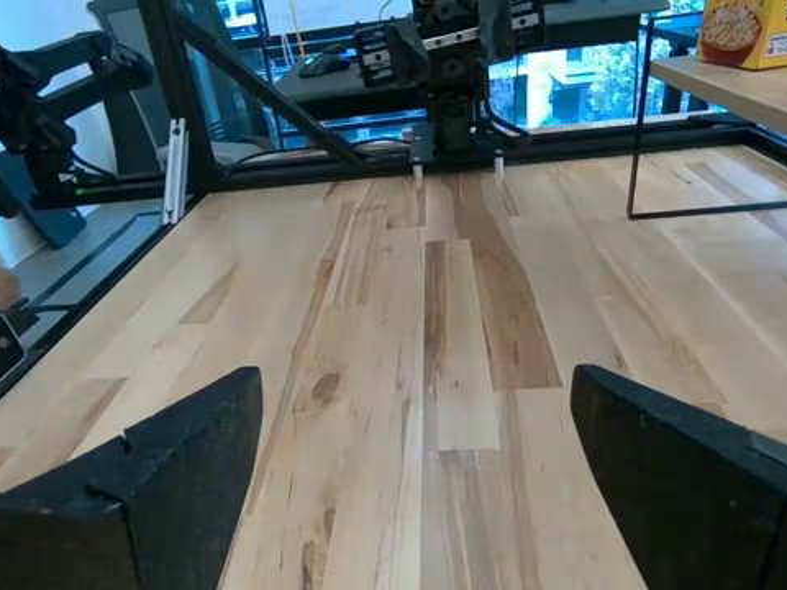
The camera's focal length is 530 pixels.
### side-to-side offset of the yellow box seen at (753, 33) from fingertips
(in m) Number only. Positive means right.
0.252

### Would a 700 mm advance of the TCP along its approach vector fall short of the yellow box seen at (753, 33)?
nope

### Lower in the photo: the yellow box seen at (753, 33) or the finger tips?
the finger tips

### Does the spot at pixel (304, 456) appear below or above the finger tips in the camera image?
below

